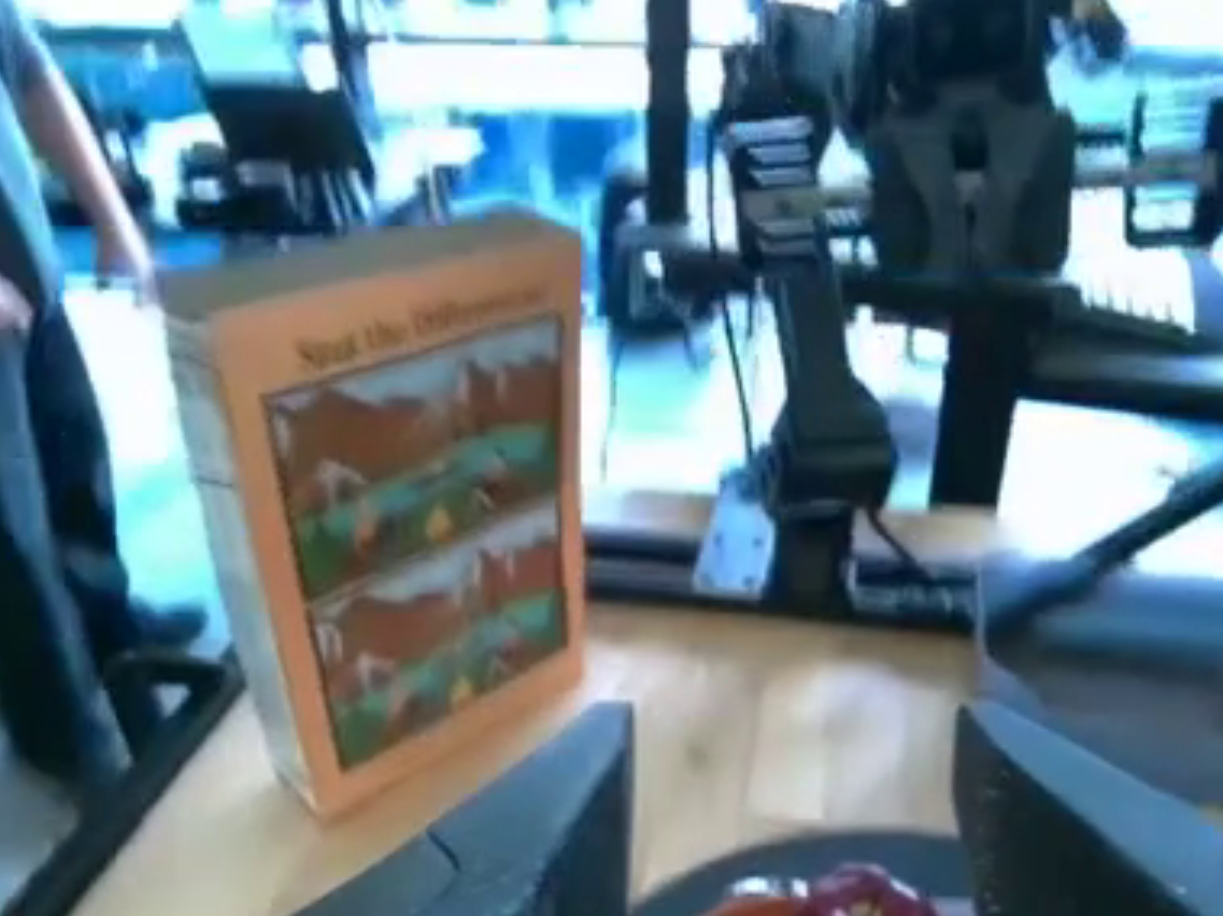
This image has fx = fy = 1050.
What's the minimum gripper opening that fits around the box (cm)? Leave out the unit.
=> 20.3
